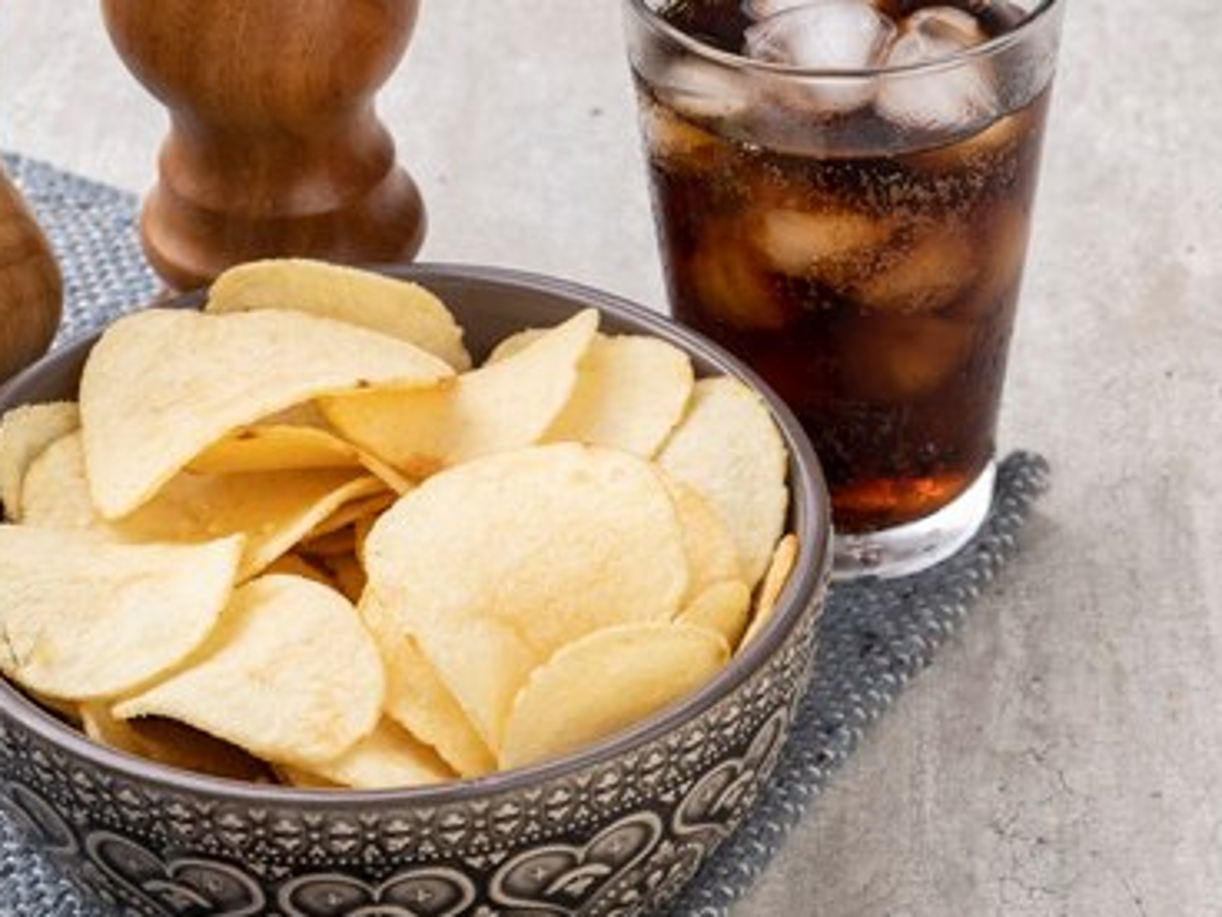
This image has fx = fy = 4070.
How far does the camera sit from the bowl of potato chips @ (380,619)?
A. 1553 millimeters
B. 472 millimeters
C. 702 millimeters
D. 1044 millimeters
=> C.
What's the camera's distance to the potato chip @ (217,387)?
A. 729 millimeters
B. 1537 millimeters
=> A.
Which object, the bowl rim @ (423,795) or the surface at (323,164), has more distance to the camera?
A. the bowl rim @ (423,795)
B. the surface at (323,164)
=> B.
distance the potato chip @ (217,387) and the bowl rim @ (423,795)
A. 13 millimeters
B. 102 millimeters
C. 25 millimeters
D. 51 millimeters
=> B.
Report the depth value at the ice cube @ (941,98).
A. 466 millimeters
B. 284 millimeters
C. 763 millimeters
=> C.
